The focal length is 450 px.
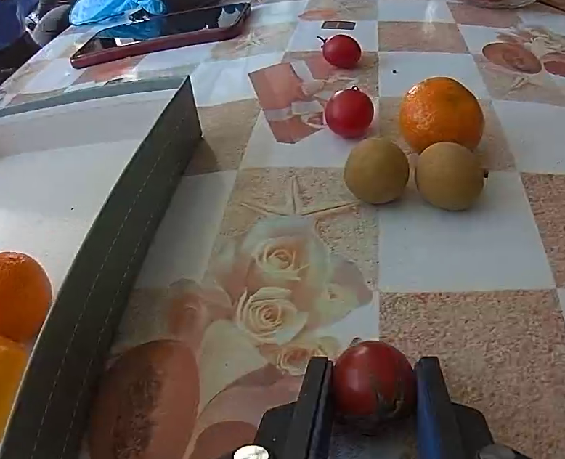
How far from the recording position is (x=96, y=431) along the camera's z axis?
0.124 metres

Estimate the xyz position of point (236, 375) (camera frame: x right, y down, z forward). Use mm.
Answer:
(-15, 44, 131)

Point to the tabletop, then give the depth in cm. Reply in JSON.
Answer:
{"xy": [455, 266], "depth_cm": 14.6}

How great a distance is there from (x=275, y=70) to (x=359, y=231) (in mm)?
151

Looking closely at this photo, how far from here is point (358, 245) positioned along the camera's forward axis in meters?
0.160

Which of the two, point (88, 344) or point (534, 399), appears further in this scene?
point (88, 344)

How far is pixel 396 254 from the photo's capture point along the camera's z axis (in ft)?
0.507

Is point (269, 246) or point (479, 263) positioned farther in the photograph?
point (269, 246)

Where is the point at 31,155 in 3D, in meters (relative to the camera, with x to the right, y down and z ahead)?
(-0.162, -0.049, 0.250)

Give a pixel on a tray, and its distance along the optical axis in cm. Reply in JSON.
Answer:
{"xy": [143, 193], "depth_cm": 16.8}

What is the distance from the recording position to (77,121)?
0.235 m

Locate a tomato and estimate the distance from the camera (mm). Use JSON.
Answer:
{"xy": [373, 393], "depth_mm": 100}

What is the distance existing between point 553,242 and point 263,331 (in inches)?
4.38

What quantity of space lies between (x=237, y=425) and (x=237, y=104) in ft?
0.588

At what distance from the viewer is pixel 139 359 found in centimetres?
14.1

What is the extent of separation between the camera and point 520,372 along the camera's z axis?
0.114 meters

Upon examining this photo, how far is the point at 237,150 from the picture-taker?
0.214 meters

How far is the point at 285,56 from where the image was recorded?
0.286m

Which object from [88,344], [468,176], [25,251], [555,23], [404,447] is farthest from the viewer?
[555,23]

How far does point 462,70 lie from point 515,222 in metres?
0.135
